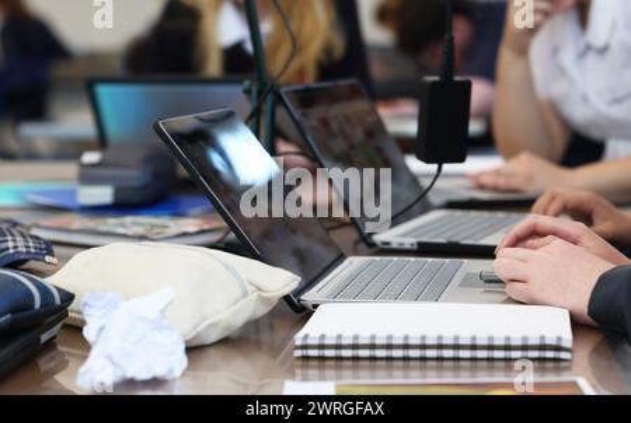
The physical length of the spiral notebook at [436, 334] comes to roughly 0.8 feet.
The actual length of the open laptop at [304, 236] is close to 1.3 feet.
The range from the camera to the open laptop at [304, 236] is 5.8 feet.
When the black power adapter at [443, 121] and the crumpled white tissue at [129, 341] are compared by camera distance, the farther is the black power adapter.
